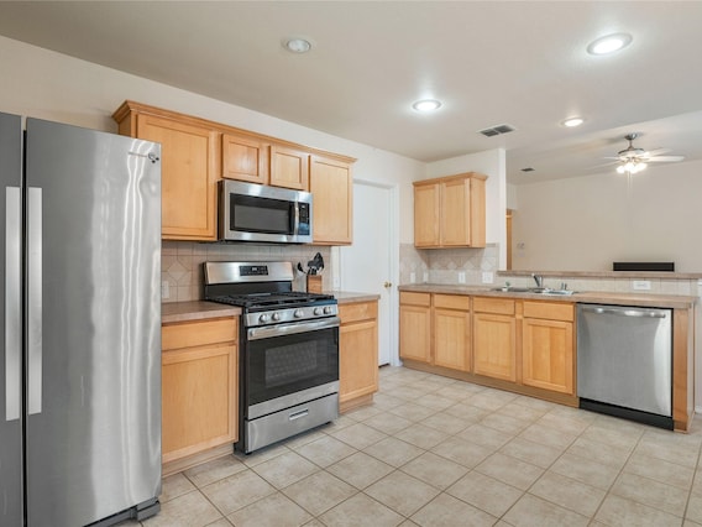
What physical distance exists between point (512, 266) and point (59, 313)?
27.3 ft

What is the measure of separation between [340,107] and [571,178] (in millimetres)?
6113

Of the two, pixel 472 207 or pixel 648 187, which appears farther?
pixel 648 187

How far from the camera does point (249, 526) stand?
6.07ft

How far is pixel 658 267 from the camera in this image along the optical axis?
6771mm

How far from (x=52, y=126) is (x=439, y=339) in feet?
12.0

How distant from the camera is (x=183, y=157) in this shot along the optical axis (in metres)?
2.53

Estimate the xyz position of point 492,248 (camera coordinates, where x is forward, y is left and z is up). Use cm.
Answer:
(445, -157, 17)

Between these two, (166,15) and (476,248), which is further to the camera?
(476,248)

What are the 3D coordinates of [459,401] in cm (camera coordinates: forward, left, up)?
(351, -95, -121)

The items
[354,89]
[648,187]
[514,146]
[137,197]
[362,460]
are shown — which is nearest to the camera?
[137,197]

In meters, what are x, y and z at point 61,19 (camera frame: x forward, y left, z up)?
(2.05, 1.50, 1.26)

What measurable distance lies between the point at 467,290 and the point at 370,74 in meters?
2.32

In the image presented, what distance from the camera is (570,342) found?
3.32 m

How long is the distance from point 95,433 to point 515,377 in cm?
326

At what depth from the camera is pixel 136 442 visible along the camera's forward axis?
1891 millimetres

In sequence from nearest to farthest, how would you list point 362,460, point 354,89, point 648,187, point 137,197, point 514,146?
point 137,197 → point 362,460 → point 354,89 → point 514,146 → point 648,187

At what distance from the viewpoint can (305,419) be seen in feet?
9.06

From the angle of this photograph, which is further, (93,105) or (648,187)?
(648,187)

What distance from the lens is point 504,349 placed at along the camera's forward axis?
12.2ft

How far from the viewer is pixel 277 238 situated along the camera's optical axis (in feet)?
9.82

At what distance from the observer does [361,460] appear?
97.0 inches

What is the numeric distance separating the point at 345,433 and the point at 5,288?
2.16 meters
